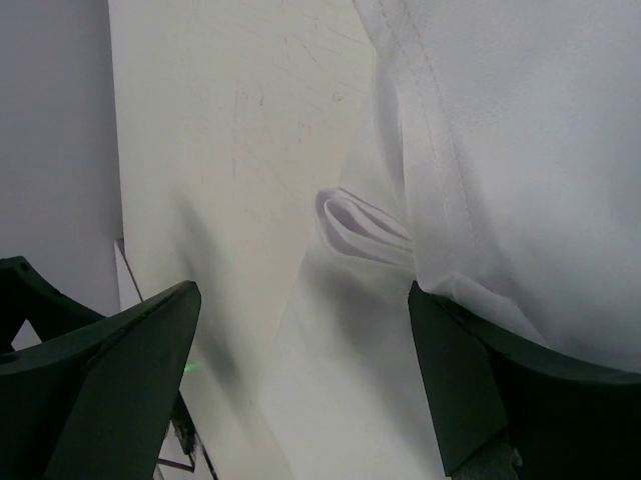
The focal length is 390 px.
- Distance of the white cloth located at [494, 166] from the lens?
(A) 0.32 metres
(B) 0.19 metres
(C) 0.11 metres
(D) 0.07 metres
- (C)
